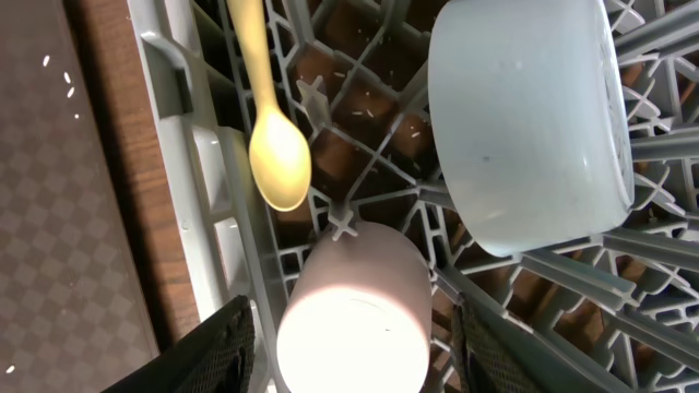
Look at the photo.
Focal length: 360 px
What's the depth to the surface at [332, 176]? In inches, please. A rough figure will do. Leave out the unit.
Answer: 9
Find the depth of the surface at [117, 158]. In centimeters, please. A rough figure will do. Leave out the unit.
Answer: 23
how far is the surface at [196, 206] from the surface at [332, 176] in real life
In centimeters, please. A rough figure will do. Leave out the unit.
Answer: 11
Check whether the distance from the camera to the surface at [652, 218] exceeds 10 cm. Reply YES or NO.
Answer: YES.
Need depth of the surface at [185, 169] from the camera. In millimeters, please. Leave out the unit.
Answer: 130
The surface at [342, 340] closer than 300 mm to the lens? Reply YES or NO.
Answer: YES.
